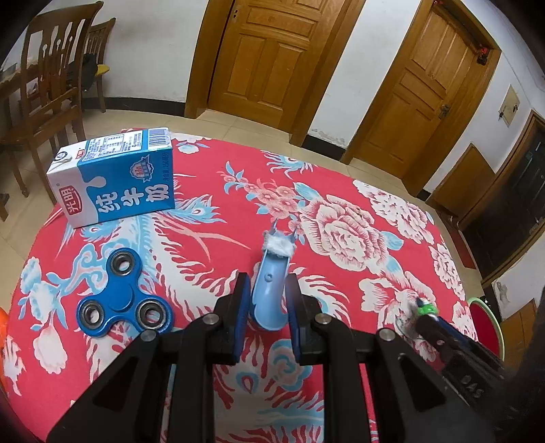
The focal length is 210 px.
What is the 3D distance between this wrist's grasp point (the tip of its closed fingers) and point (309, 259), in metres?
0.065

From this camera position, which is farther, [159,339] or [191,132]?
[191,132]

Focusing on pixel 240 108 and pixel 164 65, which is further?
pixel 240 108

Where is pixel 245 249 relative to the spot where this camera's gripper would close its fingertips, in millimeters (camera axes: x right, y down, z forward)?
(-20, -15, 41)

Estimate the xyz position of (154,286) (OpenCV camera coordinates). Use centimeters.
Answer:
(-8.2, 4.3, 12.8)

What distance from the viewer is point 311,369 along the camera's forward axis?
12.0 centimetres

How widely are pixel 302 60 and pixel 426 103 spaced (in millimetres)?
1203

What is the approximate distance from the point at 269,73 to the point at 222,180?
1.614m

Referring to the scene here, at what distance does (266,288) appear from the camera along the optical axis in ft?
0.375

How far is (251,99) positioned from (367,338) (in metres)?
1.840

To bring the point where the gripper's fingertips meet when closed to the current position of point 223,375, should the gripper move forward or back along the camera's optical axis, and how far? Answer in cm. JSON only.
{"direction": "back", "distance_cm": 2.6}

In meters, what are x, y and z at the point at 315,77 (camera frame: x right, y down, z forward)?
(0.333, -1.085, 1.227)

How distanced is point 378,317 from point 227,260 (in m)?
0.146

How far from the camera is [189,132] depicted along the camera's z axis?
4.281 feet

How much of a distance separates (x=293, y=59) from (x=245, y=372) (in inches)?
69.87

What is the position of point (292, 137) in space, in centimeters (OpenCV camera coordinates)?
(17.2, -68.8, 153.9)

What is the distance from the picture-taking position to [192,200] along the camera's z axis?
18.9cm

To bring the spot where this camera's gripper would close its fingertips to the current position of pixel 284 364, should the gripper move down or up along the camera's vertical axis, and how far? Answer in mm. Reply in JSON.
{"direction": "down", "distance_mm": 59}

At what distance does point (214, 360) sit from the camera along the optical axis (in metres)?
0.061

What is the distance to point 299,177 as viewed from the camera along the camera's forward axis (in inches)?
10.47

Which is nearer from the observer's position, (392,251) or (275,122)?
(392,251)

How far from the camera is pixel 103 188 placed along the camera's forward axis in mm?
123

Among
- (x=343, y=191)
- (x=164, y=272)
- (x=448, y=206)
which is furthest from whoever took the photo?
(x=448, y=206)

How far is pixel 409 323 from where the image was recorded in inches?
6.46

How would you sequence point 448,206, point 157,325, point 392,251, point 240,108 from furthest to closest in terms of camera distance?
1. point 448,206
2. point 240,108
3. point 392,251
4. point 157,325

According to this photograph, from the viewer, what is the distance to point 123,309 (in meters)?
0.101

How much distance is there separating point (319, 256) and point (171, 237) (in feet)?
0.433
